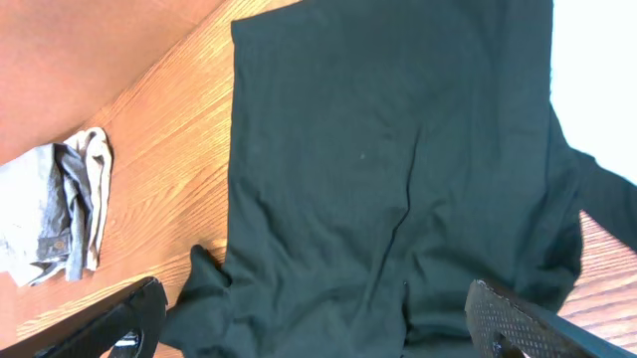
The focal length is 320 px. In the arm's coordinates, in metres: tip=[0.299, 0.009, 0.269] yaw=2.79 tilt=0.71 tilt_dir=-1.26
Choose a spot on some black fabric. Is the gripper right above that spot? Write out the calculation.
Black fabric: at (405, 168)
Where the gripper would land: (440, 236)
Offset right in the image ≈ -0.036 m
Offset up in the image ≈ 0.074 m
Image right, in the arm's axes = (cos(yaw), sin(yaw)) = (cos(2.79), sin(2.79)) = (-0.939, 0.344)
Image up, in the arm's axes = (-sin(yaw), cos(yaw)) = (-0.344, -0.939)
Move = offset right * image right + offset up * image up = -0.036 * (-0.939, 0.344) + 0.074 * (-0.344, -0.939) = (0.008, -0.082) m
Target = tip + move = (0.299, 0.009) + (0.008, -0.082) = (0.307, -0.073) m
Length of the move = sqrt(0.008^2 + (-0.082)^2) = 0.082 m
Lined up (within 0.02 m)? 0.082 >= 0.02, so no
